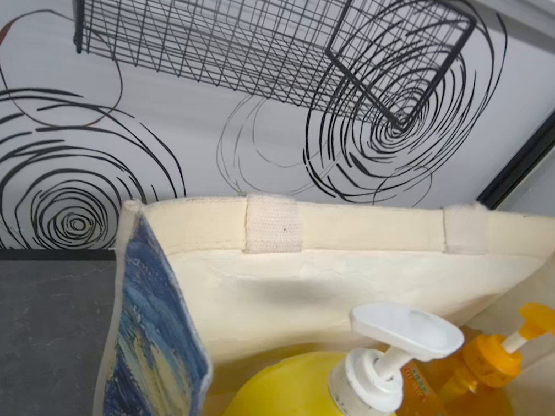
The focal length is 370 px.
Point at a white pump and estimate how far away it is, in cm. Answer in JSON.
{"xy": [419, 334], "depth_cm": 16.7}
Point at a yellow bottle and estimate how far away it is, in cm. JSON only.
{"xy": [323, 400], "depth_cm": 20.9}
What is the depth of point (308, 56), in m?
0.451
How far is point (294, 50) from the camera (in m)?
0.438
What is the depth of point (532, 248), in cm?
29.6
